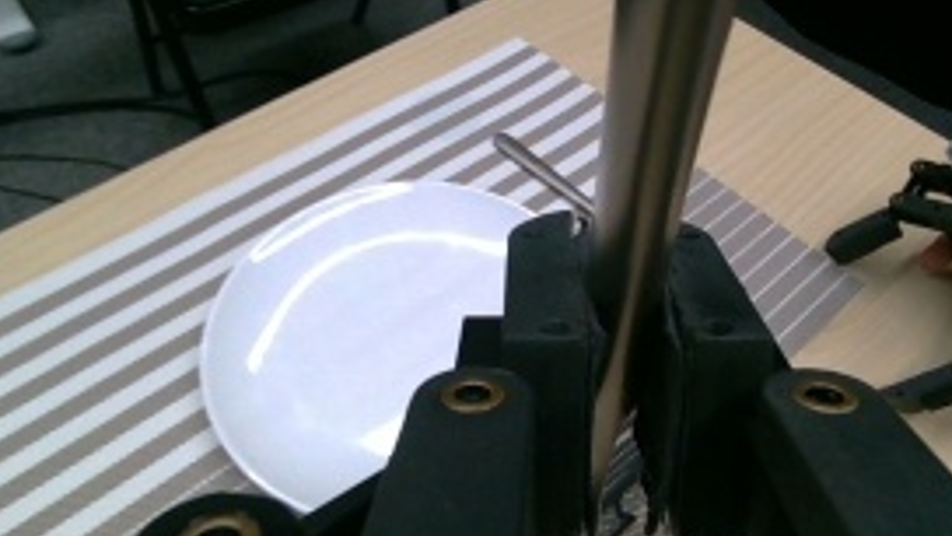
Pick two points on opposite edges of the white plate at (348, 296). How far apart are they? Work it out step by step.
Real size ≈ 18.8 cm
Opposite edges: (235, 462), (447, 183)
Size in the image = √((447 - 235)² + (462 - 183)²) = 350 px
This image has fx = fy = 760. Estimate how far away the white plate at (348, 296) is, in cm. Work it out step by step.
Distance = focal length · real size / size in the image = 760 · 18.8 / 350 = 40.8 cm
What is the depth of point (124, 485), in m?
0.341
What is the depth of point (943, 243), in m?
0.434
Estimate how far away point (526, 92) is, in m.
0.528
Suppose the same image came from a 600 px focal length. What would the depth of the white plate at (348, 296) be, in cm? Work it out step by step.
Distance = focal length · real size / size in the image = 600 · 18.8 / 350 = 32.2 cm
